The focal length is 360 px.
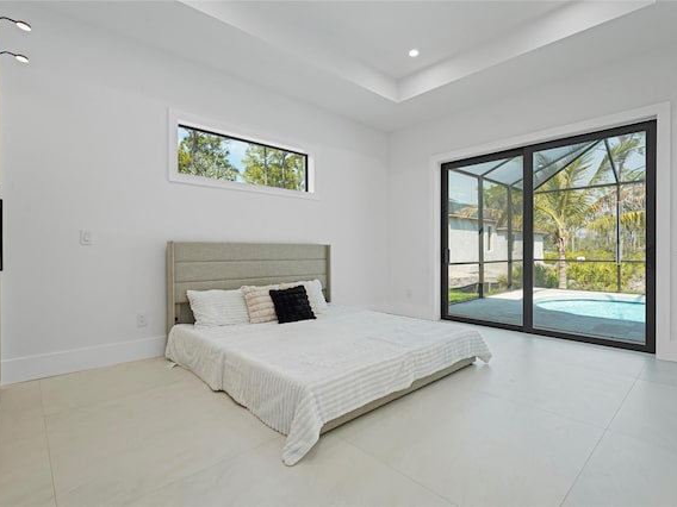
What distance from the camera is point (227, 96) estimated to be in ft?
12.8

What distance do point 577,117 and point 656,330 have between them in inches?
89.1

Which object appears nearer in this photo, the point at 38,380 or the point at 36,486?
the point at 36,486

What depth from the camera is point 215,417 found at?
2172mm

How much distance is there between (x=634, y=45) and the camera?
11.0 ft

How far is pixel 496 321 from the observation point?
15.3 ft

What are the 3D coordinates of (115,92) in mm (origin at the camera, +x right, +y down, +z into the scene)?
(-1990, -1436, 3211)

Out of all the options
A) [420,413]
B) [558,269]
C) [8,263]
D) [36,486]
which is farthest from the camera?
[558,269]

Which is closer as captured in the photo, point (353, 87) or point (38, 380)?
point (38, 380)

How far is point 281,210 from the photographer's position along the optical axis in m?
4.41

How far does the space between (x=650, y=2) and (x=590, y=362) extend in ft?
9.62

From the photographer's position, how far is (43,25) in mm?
2878

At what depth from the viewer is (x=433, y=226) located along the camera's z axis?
17.0 ft

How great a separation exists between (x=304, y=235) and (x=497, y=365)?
2649 mm

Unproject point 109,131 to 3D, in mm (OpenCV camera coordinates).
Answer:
(-2020, -1074, 3175)

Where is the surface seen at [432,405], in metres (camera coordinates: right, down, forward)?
(0.60, 0.98, 2.34)

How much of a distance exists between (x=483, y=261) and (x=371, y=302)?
1700 mm

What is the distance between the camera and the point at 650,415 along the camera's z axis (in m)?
2.20

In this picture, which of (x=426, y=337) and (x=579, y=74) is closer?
(x=426, y=337)

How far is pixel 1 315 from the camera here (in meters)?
2.68

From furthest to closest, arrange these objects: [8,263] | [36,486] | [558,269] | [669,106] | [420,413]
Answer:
[558,269]
[669,106]
[8,263]
[420,413]
[36,486]

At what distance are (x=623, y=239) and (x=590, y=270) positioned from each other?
1.47 ft

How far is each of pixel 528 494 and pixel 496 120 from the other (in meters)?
4.19
